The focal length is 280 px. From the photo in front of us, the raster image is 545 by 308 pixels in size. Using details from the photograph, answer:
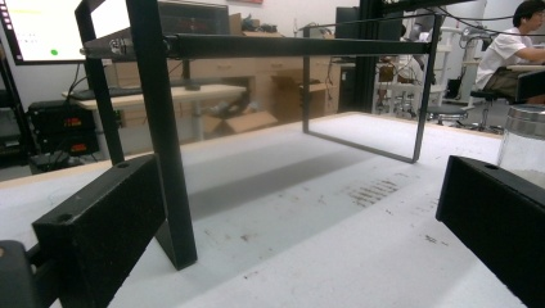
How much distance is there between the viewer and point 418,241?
0.22 meters

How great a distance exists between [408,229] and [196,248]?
0.563 ft

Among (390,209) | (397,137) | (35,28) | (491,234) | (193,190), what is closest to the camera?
(491,234)

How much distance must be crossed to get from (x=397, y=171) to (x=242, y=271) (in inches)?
9.68

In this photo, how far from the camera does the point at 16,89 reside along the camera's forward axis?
2.05m

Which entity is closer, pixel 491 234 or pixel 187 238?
pixel 491 234

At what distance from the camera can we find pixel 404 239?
0.721ft

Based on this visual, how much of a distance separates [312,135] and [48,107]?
195.7 centimetres

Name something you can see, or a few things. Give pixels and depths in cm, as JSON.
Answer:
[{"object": "shaker", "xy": [523, 137], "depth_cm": 21.7}]

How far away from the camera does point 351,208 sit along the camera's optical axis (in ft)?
0.87

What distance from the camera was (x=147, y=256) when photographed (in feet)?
0.67

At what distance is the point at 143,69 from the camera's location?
0.15 m

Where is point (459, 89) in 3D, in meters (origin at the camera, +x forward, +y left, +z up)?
(2.527, -1.704, 0.596)

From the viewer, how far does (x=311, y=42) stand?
222mm

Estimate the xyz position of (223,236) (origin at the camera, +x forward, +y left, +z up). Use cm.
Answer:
(22.5, 4.0, -6.7)

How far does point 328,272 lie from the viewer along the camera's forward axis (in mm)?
187

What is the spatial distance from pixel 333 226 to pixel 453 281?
90mm

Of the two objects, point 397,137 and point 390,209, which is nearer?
point 390,209
